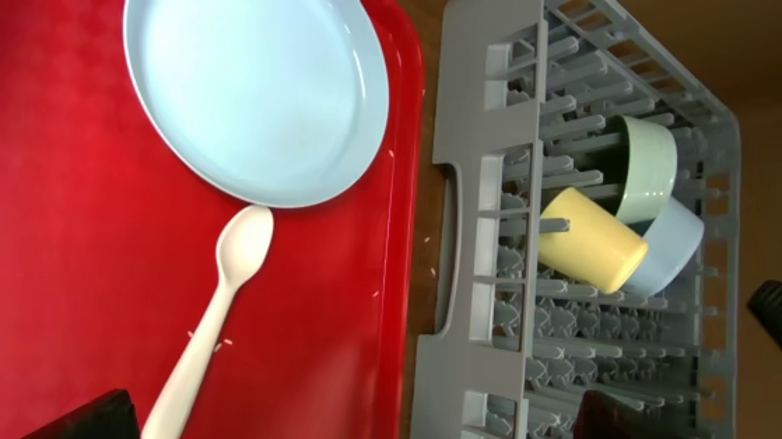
- Which side would I find the light-blue plate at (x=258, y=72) on relative to my fingers, left or right? Answer in a sentence.
- To center on the light-blue plate, the arm must translate left.
- Checking alignment with the white spoon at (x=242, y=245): does the arm go left or right? Answer in a sentence.
- Measured against the claw, the white spoon lies left.
- With 0.17 metres more along my pointing direction, would I still be short of the light-blue plate? Yes or no?
- Yes
- Estimate how far from the lens the white spoon is. Roughly is fine. Answer in a sentence.
- In camera coordinates, the white spoon has a depth of 0.29 metres.
